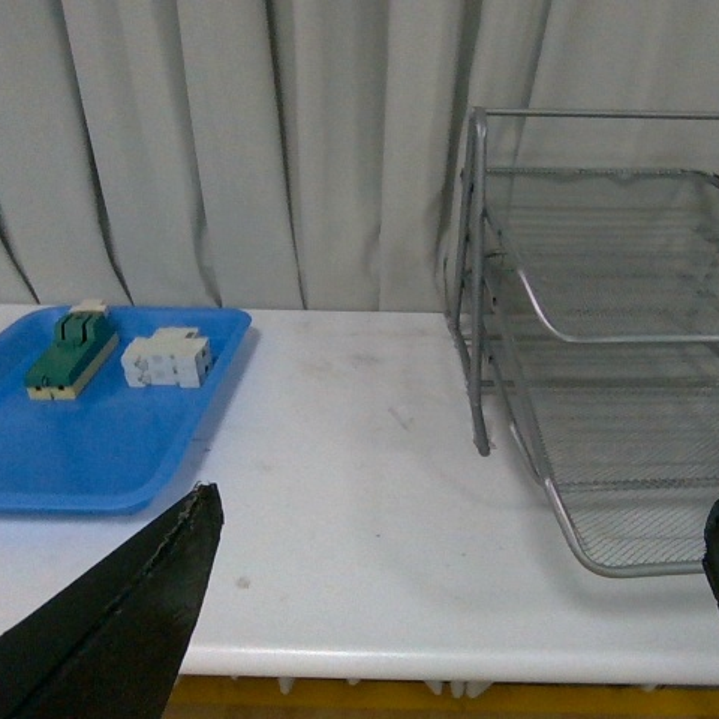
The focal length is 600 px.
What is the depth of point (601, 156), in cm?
63.7
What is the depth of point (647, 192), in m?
0.657
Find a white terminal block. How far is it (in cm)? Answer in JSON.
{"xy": [176, 355], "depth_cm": 56.7}
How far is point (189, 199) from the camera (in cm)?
64.9
